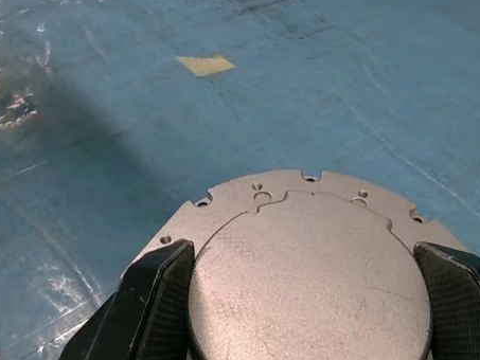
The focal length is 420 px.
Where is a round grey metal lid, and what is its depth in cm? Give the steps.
Pixel: (309, 315)
Edges: (193, 331), (426, 292)
Size in pixels = √((426 − 193)² + (331 − 292)²) = 236 px
Real size ≈ 5.2 cm
Distance from the camera = focal length × real size ÷ size in pixels = 420 × 5.2 ÷ 236 = 9.3 cm
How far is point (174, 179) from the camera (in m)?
0.18
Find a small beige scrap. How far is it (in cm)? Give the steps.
Pixel: (217, 63)
Edges: (186, 66), (232, 64)
Size in pixels = √((232 − 186)² + (66 − 64)²) = 46 px
Real size ≈ 2.7 cm
Distance from the camera = focal length × real size ÷ size in pixels = 420 × 2.7 ÷ 46 = 24.7 cm
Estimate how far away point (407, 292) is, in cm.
9.4
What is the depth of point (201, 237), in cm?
10.8
